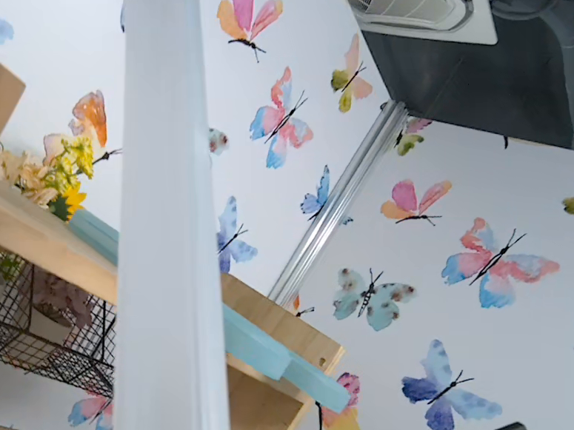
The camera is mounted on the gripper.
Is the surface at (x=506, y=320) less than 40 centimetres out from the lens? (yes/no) No
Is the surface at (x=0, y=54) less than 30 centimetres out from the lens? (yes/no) No
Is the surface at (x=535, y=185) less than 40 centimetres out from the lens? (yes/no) No
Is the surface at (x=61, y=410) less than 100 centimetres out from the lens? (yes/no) Yes
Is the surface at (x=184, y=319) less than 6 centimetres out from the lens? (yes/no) No
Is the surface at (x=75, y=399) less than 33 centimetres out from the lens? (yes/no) No
